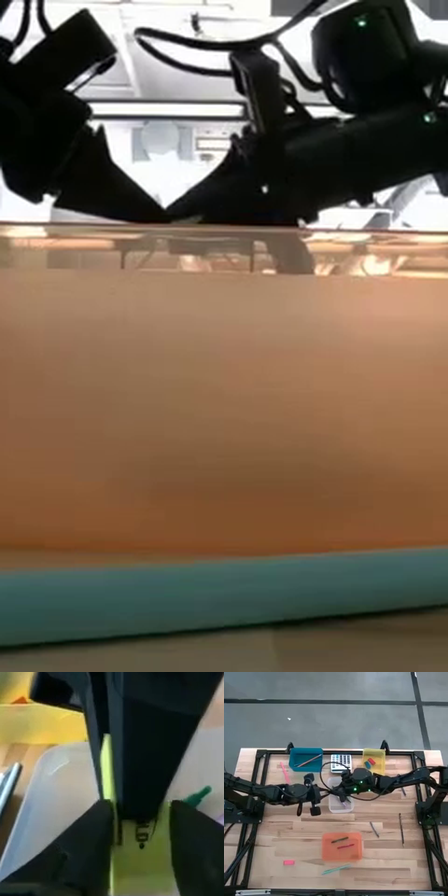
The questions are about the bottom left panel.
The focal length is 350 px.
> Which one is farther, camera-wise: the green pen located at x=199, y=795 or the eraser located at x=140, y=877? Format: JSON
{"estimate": "green pen"}
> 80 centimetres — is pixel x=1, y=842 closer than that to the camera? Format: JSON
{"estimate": true}
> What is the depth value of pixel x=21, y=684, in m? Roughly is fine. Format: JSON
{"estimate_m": 0.48}
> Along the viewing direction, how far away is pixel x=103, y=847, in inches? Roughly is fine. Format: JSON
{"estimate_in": 3}
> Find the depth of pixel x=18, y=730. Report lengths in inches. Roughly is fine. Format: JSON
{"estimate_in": 15}
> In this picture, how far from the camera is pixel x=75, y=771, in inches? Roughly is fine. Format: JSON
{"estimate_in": 12}
